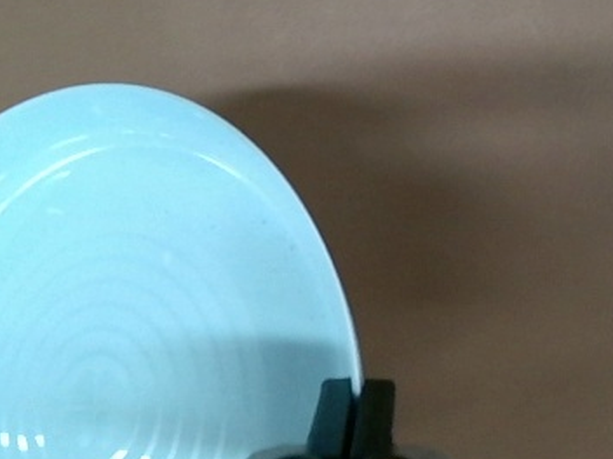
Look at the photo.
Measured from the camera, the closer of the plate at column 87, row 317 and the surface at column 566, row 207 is the plate at column 87, row 317.
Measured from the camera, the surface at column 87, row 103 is 19.9 cm away.
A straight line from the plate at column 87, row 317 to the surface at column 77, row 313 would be 0.4 cm long.
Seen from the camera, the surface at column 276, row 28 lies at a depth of 31.4 cm.
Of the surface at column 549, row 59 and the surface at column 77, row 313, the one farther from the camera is the surface at column 549, row 59.
